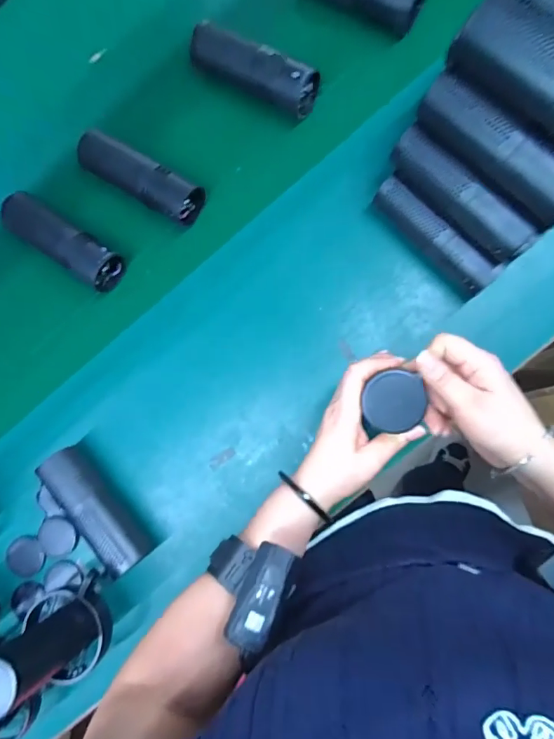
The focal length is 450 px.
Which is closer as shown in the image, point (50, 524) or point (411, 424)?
point (411, 424)

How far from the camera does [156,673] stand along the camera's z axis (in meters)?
0.317

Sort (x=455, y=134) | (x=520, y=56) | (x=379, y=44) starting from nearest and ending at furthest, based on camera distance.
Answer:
(x=520, y=56)
(x=455, y=134)
(x=379, y=44)

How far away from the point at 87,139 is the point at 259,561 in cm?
55.2

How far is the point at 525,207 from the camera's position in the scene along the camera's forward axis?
417 millimetres

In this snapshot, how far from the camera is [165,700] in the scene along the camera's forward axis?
29.8 cm

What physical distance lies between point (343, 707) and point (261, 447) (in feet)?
1.265

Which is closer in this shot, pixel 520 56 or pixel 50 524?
pixel 520 56

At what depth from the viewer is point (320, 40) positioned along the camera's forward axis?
2.068ft

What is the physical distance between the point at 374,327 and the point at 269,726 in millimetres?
432

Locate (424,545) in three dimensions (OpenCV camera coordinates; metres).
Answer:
(0.119, 0.142, 0.360)

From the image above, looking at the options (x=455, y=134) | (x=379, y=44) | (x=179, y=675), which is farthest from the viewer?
(x=379, y=44)

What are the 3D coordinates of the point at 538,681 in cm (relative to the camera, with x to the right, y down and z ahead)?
(10.6, 12.7, 18.3)

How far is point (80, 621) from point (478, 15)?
72.8cm

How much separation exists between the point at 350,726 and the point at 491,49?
46.5 cm

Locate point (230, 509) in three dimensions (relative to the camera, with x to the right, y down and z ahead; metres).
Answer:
(-0.056, 0.169, 0.543)

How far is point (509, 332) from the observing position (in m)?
0.515

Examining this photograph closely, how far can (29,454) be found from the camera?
1.920 ft

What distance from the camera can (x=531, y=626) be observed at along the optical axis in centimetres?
22.4

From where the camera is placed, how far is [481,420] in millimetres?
349

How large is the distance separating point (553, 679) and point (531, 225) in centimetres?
37.5

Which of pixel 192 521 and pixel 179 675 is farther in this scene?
pixel 192 521

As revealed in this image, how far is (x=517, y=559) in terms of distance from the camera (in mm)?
344
